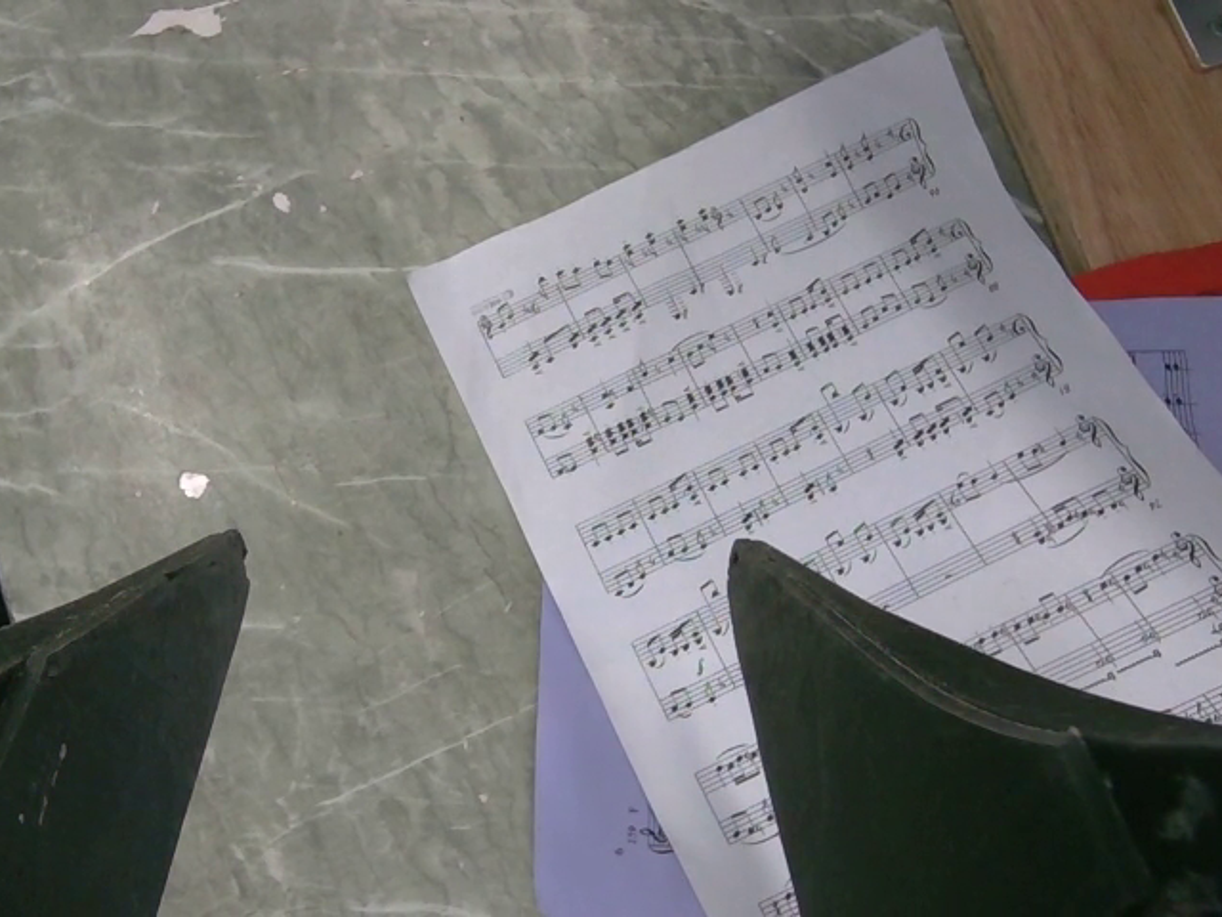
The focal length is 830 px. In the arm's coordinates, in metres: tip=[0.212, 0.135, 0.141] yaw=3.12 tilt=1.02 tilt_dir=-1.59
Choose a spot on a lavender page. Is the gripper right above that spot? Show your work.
Lavender page: at (606, 801)
Spot straight below the gripper: (497, 569)
Gap right in the picture ≈ 0.036 m
Gap up in the picture ≈ -0.075 m
Picture right, in the arm's axes = (cos(yaw), sin(yaw)) = (cos(3.12), sin(3.12)) = (-1.000, 0.022)
Picture up, in the arm's axes = (-sin(yaw), cos(yaw)) = (-0.022, -1.000)
Move = gap right * picture right + gap up * picture up = 0.036 * (-1.000, 0.022) + (-0.075) * (-0.022, -1.000) = (-0.034, 0.076) m
Goal = tip + move = (0.212, 0.135) + (-0.034, 0.076) = (0.178, 0.211) m
Length of the move = sqrt((-0.034)^2 + 0.076^2) = 0.083 m
Lined up (within 0.02 m)? 0.083 >= 0.02, so no
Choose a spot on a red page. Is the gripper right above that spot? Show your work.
Red page: at (1198, 264)
Spot straight below the gripper: (497, 569)
Gap right in the picture ≈ 0.244 m
Gap up in the picture ≈ 0.105 m
Picture right, in the arm's axes = (cos(yaw), sin(yaw)) = (cos(3.12), sin(3.12)) = (-1.000, 0.022)
Picture up, in the arm's axes = (-sin(yaw), cos(yaw)) = (-0.022, -1.000)
Move = gap right * picture right + gap up * picture up = 0.244 * (-1.000, 0.022) + 0.105 * (-0.022, -1.000) = (-0.246, -0.100) m
Goal = tip + move = (0.212, 0.135) + (-0.246, -0.100) = (-0.034, 0.035) m
Length of the move = sqrt((-0.246)^2 + (-0.100)^2) = 0.266 m
Lined up (within 0.02 m)? 0.266 >= 0.02, so no
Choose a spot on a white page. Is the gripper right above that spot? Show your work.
White page: at (835, 383)
Spot straight below the gripper: (497, 569)
Gap right in the picture ≈ 0.117 m
Gap up in the picture ≈ 0.065 m
Picture right, in the arm's axes = (cos(yaw), sin(yaw)) = (cos(3.12), sin(3.12)) = (-1.000, 0.022)
Picture up, in the arm's axes = (-sin(yaw), cos(yaw)) = (-0.022, -1.000)
Move = gap right * picture right + gap up * picture up = 0.117 * (-1.000, 0.022) + 0.065 * (-0.022, -1.000) = (-0.118, -0.062) m
Goal = tip + move = (0.212, 0.135) + (-0.118, -0.062) = (0.094, 0.073) m
Length of the move = sqrt((-0.118)^2 + (-0.062)^2) = 0.133 m
Lined up (within 0.02 m)? 0.133 >= 0.02, so no
